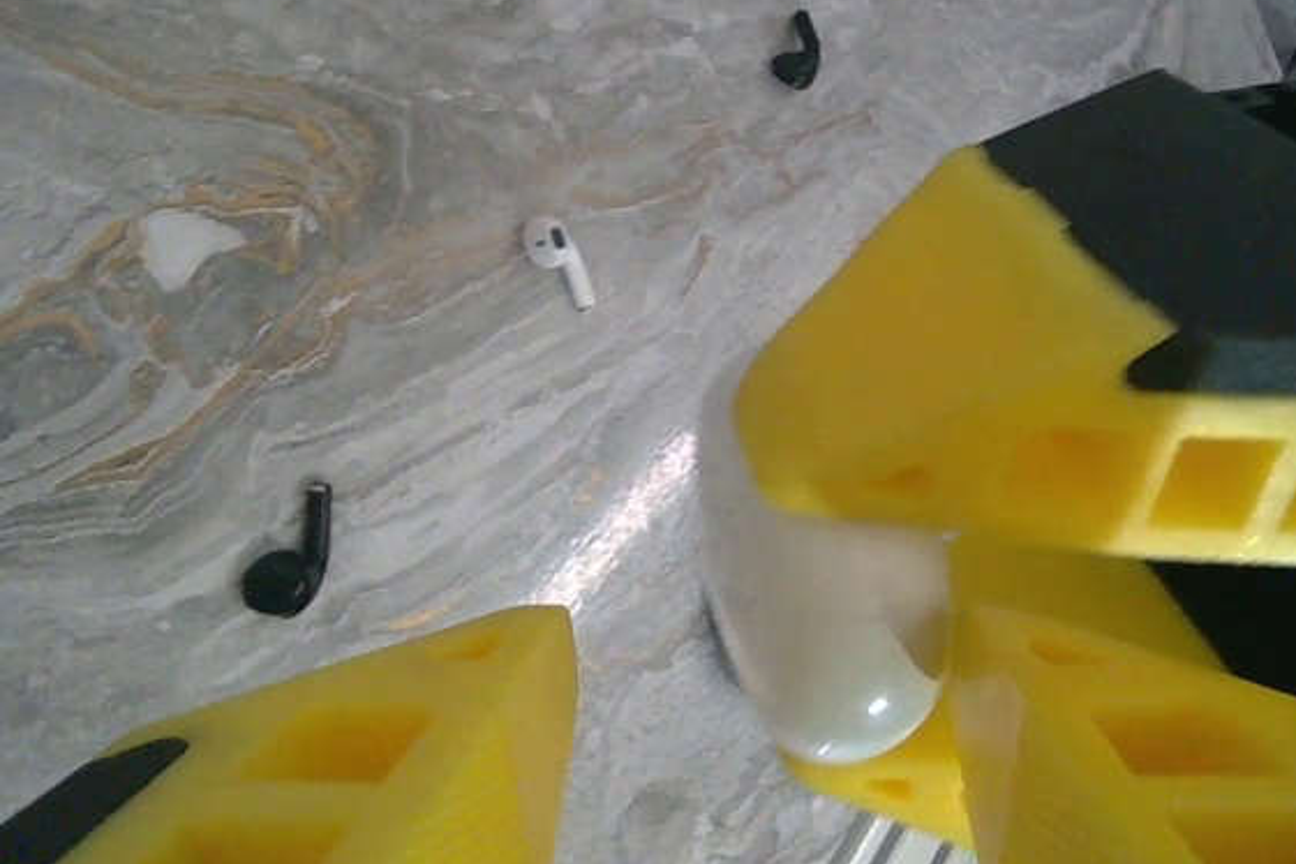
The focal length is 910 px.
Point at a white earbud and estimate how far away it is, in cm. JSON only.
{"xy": [546, 234], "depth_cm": 27.0}
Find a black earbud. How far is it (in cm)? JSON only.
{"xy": [280, 585], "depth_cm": 22.0}
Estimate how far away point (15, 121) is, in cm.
19.9
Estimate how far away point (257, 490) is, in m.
0.223
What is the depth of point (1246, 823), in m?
0.056
